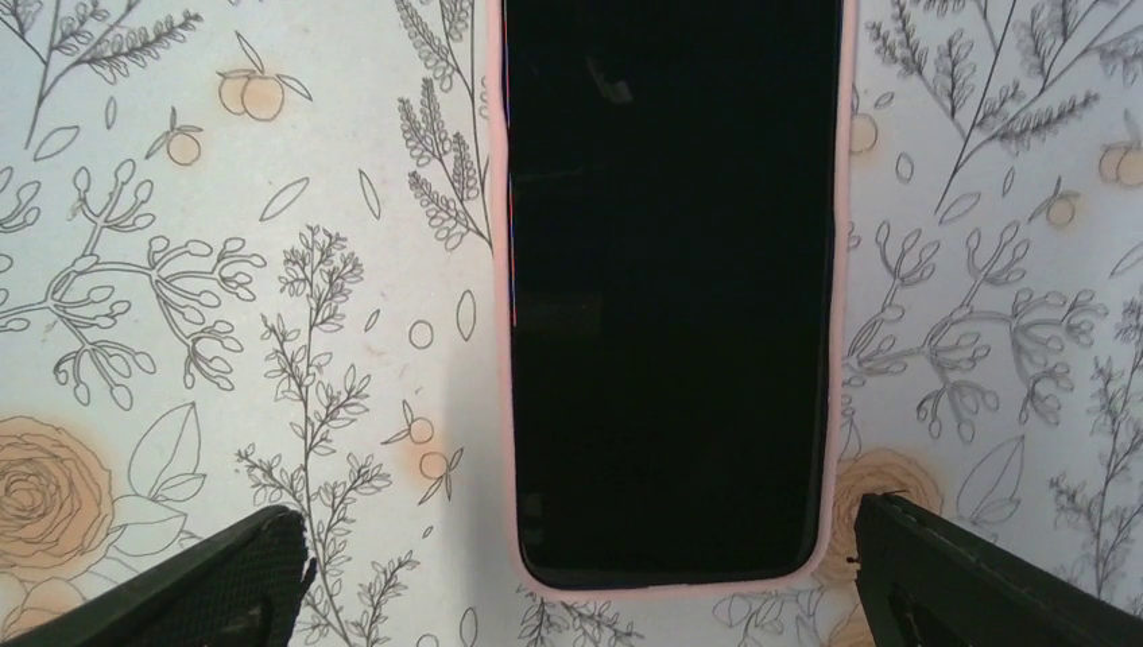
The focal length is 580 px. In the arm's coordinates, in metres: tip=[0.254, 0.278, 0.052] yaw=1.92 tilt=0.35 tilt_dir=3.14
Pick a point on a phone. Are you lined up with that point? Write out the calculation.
Phone: at (673, 107)
Going straight down, the gripper lands at: (566, 452)
Error right in the image ≈ 0.022 m
Error up in the image ≈ 0.076 m
Image right, in the arm's axes = (cos(yaw), sin(yaw)) = (cos(1.92), sin(1.92)) = (-0.342, 0.940)
Image up, in the arm's axes = (-sin(yaw), cos(yaw)) = (-0.940, -0.342)
Move = error right · image right + error up · image up = 0.022 · (-0.342, 0.940) + 0.076 · (-0.940, -0.342) = (-0.079, -0.005) m
New position = tip + move = (0.254, 0.278) + (-0.079, -0.005) = (0.175, 0.273) m
Length of the move = √((-0.079)² + (-0.005)²) = 0.079 m
Lined up (within 0.02 m)? 0.079 ≥ 0.02, so no
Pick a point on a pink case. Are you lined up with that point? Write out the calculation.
Pink case: at (704, 589)
Going straight down, the gripper lands at: (566, 452)
Error right in the image ≈ 0.035 m
Error up in the image ≈ -0.039 m
Image right, in the arm's axes = (cos(yaw), sin(yaw)) = (cos(1.92), sin(1.92)) = (-0.342, 0.940)
Image up, in the arm's axes = (-sin(yaw), cos(yaw)) = (-0.940, -0.342)
Move = error right · image right + error up · image up = 0.035 · (-0.342, 0.940) + (-0.039) · (-0.940, -0.342) = (0.025, 0.046) m
New position = tip + move = (0.254, 0.278) + (0.025, 0.046) = (0.279, 0.324) m
Length of the move = √(0.025² + 0.046²) = 0.052 m
Lined up (within 0.02 m)? 0.052 ≥ 0.02, so no
